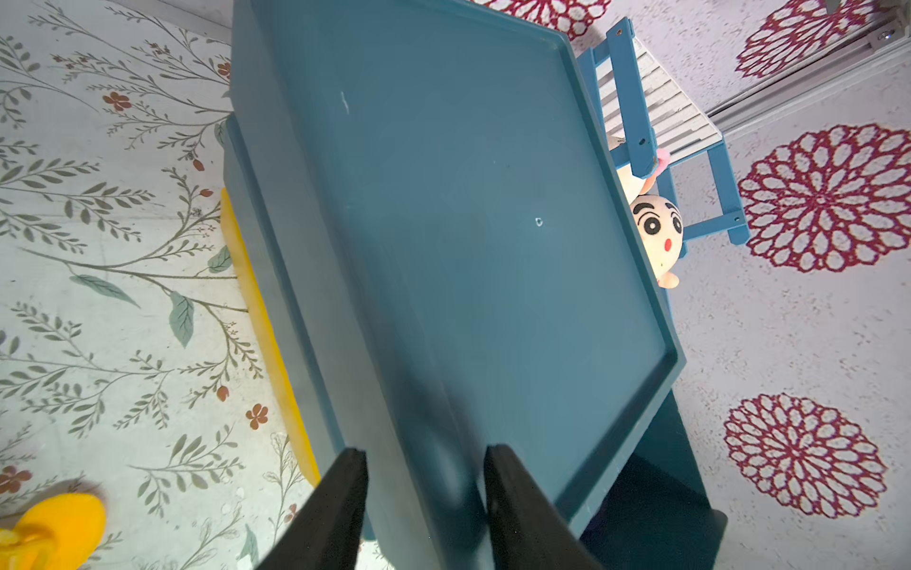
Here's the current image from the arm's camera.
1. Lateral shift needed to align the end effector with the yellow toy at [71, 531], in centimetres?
21.0 to the left
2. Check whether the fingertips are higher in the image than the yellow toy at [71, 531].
yes
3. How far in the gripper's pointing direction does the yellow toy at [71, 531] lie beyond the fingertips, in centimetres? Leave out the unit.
4.1
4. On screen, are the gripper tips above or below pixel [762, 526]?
above
